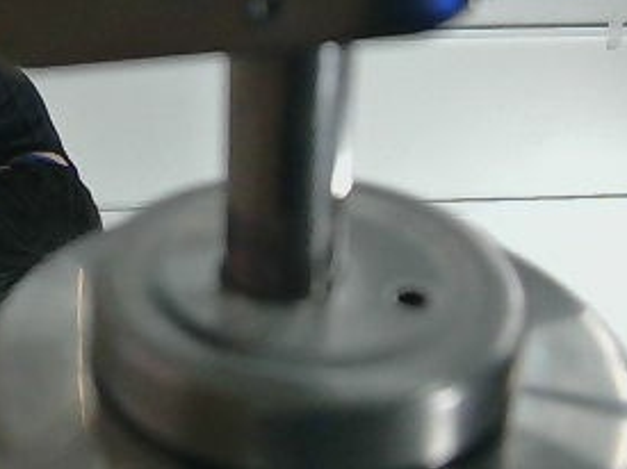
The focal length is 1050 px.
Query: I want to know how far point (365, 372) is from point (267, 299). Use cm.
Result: 2.1
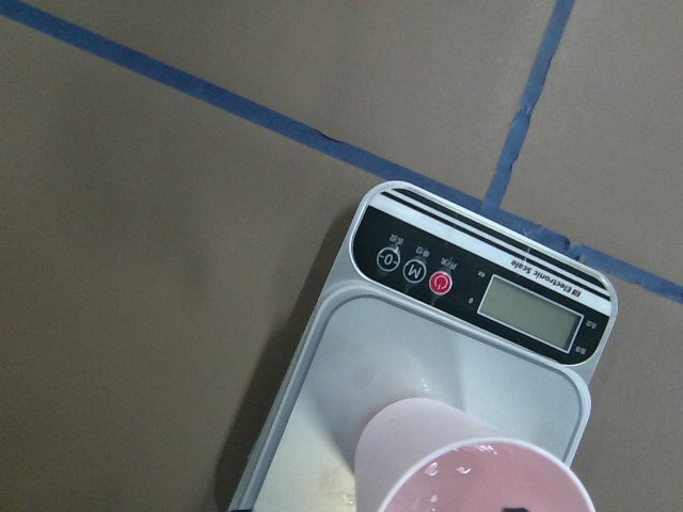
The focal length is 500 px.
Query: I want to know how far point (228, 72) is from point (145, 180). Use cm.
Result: 7.0
